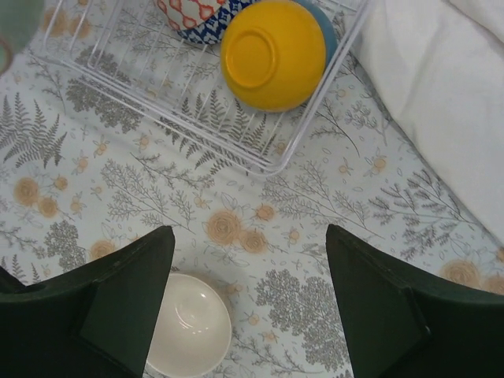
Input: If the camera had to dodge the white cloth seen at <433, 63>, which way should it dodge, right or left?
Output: left
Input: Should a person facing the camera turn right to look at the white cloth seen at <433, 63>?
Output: no
